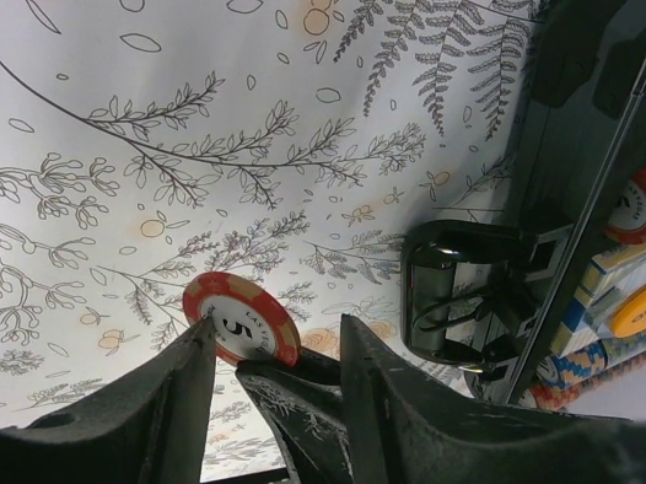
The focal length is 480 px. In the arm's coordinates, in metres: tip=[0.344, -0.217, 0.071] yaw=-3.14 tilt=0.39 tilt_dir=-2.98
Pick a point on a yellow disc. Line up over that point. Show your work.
Yellow disc: pixel (645, 308)
Going straight down, the gripper lands at: (275, 327)
Offset right in the image: about 0.191 m
Offset up in the image: about -0.064 m, after correcting for the viewing angle (in raw pixels, the point is above the landing spot)
Image right, in the arm's axes = (cos(yaw), sin(yaw)) = (cos(-3.14), sin(-3.14)) = (-1.000, -0.002)
Image up, in the arm's axes = (-sin(yaw), cos(yaw)) = (0.002, -1.000)
Move = offset right * image right + offset up * image up = 0.191 * (-1.000, -0.002) + (-0.064) * (0.002, -1.000) = (-0.191, 0.064) m
Target = tip + move = (0.344, -0.217) + (-0.191, 0.064) = (0.153, -0.153) m
Length of the move = sqrt((-0.191)^2 + 0.064^2) = 0.201 m
Already lined up (within 0.02 m)? 0.201 >= 0.02, so no
